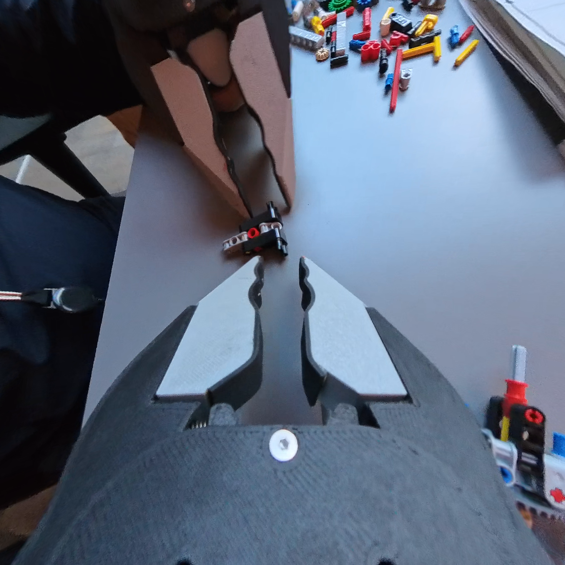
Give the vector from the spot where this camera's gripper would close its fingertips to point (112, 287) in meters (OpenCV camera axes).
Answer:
(-0.141, 0.019, 0.046)

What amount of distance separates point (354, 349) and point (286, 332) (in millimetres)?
80

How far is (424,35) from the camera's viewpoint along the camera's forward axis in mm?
192

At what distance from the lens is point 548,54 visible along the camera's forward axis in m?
0.15

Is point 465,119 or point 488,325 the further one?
point 465,119

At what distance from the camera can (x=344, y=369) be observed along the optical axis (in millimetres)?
70

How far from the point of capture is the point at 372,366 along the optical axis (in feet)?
0.23

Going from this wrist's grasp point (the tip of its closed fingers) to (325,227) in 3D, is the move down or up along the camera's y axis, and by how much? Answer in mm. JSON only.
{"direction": "up", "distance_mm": 26}

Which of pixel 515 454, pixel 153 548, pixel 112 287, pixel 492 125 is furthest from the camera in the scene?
pixel 112 287

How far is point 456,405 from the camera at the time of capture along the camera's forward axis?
61 mm

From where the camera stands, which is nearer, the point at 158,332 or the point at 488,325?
the point at 488,325

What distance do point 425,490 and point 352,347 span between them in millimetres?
38

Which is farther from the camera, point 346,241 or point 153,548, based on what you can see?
point 346,241

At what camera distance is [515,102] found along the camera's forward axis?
0.16 metres

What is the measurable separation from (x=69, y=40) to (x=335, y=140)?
0.824 ft

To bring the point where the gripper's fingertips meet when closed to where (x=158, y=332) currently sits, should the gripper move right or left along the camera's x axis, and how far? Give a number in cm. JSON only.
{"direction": "left", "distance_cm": 9.1}

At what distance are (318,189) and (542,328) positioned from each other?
15.4cm

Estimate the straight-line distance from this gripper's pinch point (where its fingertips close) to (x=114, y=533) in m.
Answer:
0.13

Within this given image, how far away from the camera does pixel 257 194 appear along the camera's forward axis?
192 mm

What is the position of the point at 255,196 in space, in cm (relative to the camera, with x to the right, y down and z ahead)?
(-2.2, -7.0, 19.2)

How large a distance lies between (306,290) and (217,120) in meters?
0.13

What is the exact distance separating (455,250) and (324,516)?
0.507ft

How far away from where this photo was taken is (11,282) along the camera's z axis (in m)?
0.21

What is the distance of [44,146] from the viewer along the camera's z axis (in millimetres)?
367

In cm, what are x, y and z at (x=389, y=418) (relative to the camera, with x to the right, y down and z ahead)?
(2.6, 3.4, 5.9)

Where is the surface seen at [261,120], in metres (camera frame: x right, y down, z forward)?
(-0.013, -0.101, 0.147)

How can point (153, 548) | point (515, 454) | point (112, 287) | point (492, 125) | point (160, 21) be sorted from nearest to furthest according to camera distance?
1. point (153, 548)
2. point (515, 454)
3. point (160, 21)
4. point (492, 125)
5. point (112, 287)
